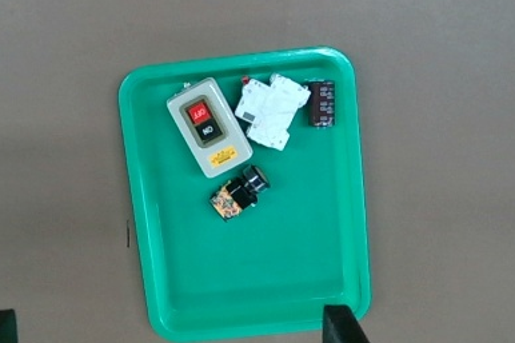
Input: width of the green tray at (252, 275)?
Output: Around 0.262m
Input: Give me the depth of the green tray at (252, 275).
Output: Around 0.628m
